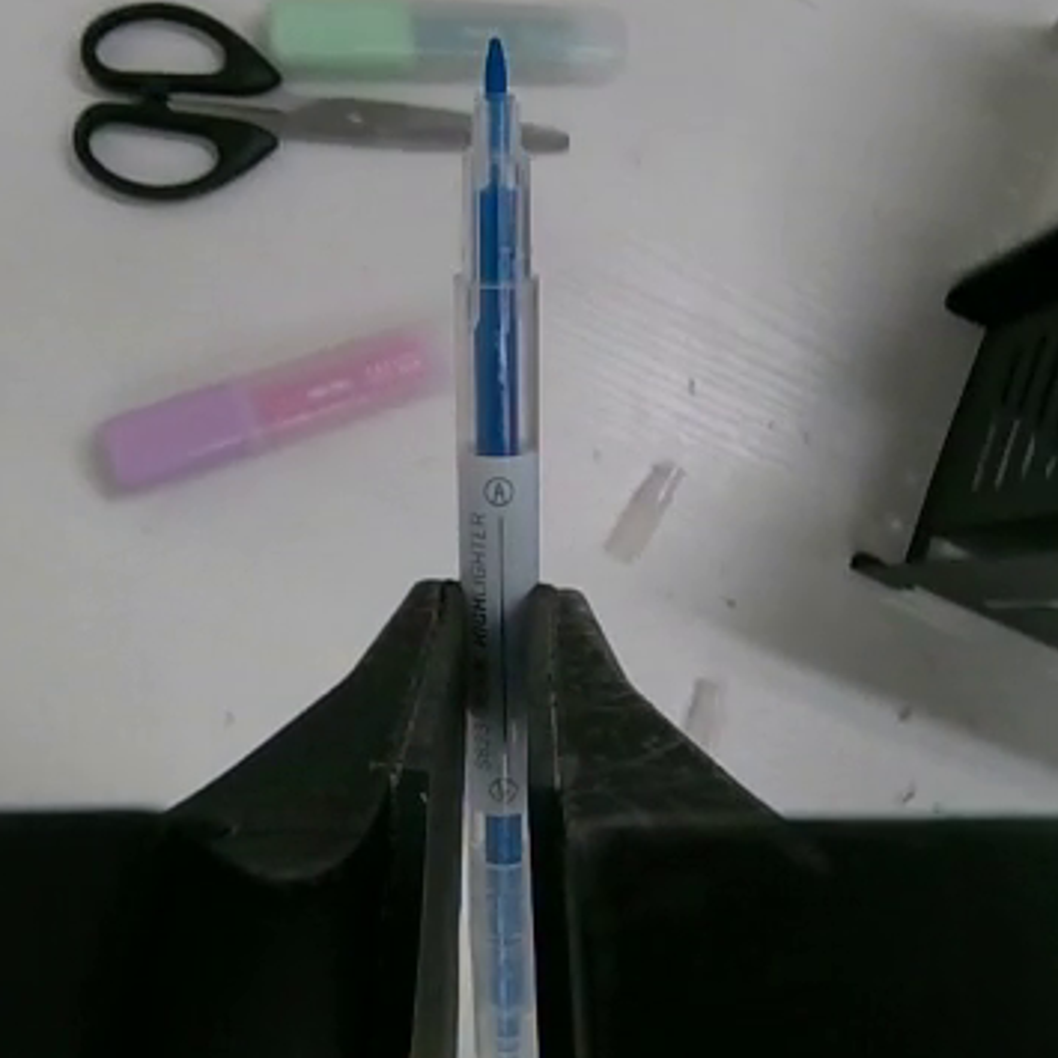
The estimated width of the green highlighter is 0.025m.
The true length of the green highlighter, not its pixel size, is 0.117m.
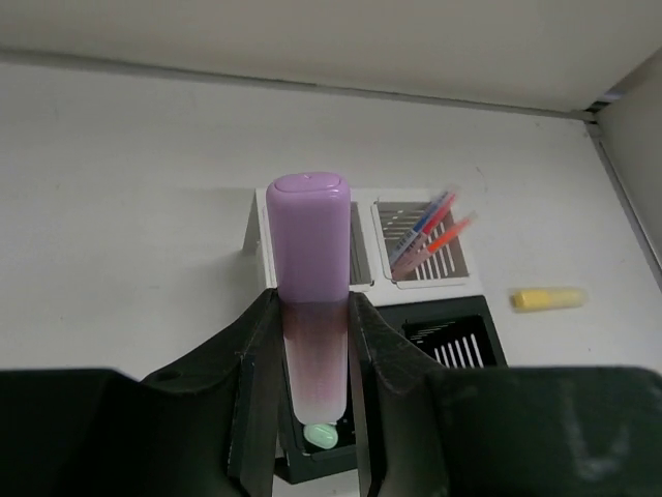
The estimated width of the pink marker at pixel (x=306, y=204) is 0.021m.
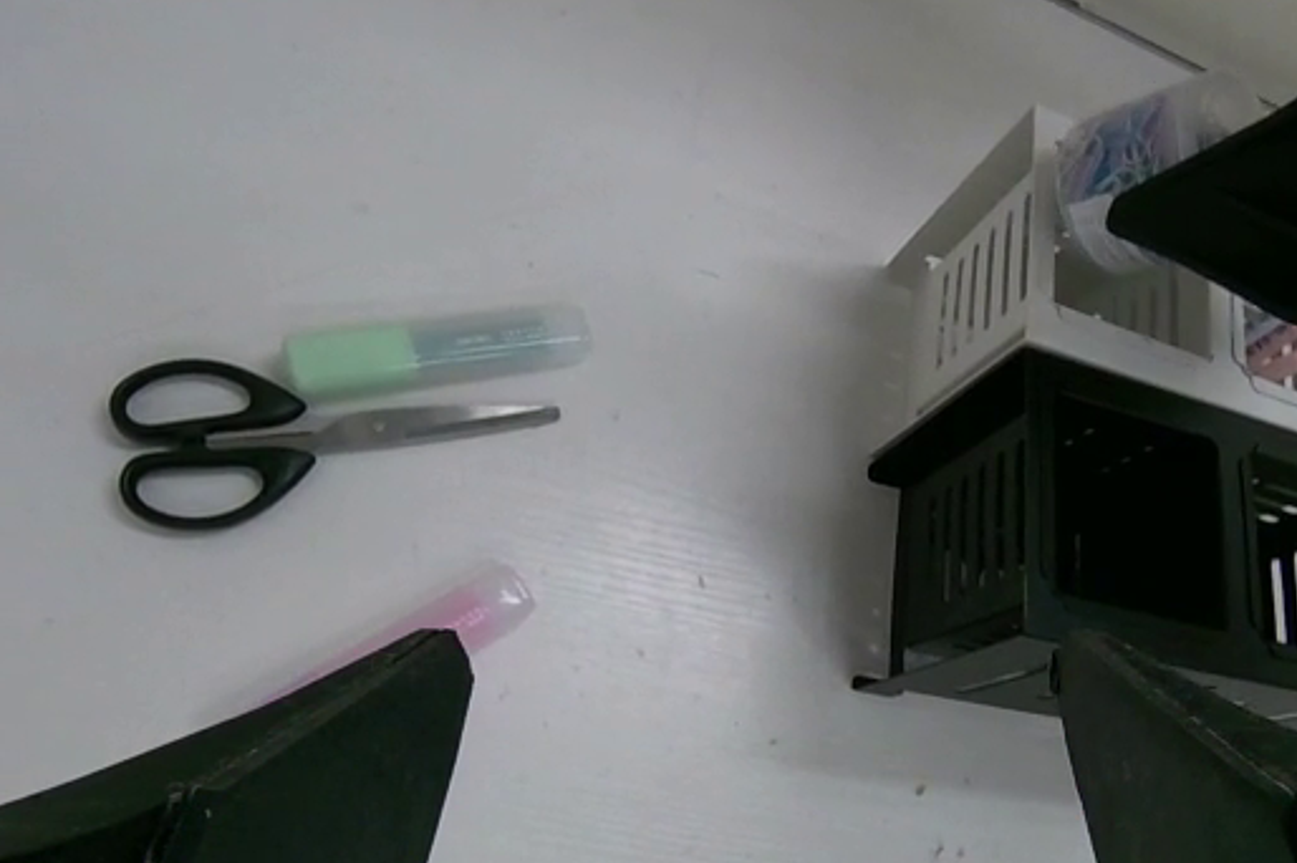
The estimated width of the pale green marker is 0.026m.
